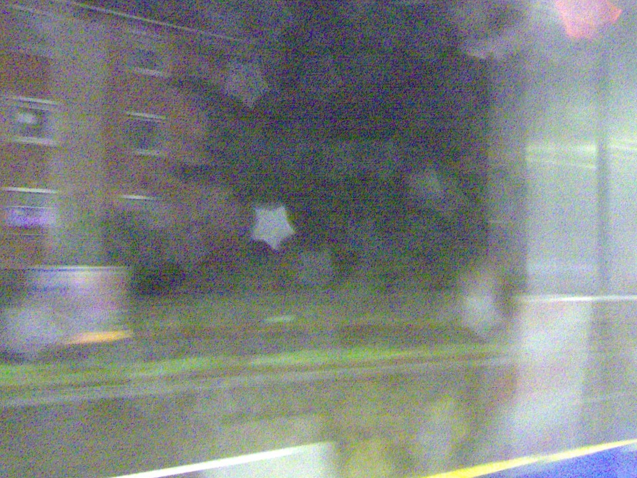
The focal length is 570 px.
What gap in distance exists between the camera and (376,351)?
788 cm

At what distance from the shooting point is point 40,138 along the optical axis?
770 inches

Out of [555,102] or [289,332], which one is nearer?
[555,102]

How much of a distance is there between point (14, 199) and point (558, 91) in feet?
63.7

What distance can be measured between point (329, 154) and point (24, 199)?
430 inches

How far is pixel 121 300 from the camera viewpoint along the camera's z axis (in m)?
10.2

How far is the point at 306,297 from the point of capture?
44.2ft

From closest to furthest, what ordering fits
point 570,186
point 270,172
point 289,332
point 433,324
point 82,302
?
1. point 570,186
2. point 82,302
3. point 289,332
4. point 433,324
5. point 270,172

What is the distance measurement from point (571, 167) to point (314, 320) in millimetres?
8248

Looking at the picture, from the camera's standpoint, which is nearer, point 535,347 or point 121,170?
point 535,347

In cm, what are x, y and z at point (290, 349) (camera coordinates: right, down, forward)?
(-38, 154, 829)

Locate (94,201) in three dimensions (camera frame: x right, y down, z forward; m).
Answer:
(-7.45, -1.19, 20.06)

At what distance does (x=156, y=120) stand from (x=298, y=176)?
31.4ft

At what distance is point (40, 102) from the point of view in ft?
64.3

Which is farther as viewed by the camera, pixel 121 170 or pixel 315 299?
pixel 121 170

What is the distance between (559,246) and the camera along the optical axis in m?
3.16

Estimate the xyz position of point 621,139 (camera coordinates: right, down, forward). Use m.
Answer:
(1.58, -0.50, 2.86)

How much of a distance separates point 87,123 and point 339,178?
10.7 m

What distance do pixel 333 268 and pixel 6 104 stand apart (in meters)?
12.3

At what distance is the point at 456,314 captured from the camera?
11.9 metres

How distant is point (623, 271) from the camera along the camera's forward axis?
2.79m

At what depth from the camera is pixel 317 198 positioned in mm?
13904

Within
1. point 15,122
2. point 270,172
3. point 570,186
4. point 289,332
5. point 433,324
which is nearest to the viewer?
point 570,186
